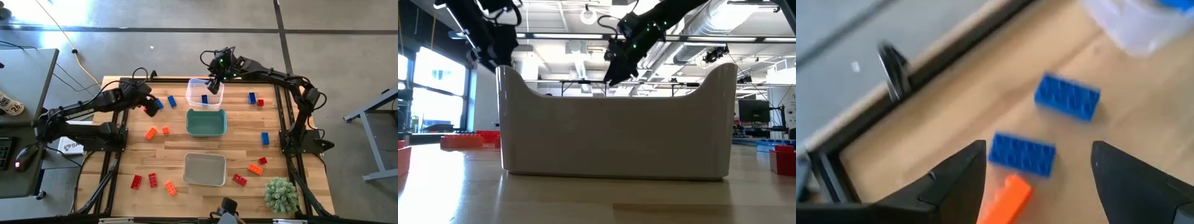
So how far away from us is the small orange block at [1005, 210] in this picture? 9.4 inches
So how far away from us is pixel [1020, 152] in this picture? 10.2 inches
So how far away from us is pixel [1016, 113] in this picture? 11.4 inches
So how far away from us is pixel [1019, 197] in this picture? 9.5 inches
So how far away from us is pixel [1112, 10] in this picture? 10.7 inches
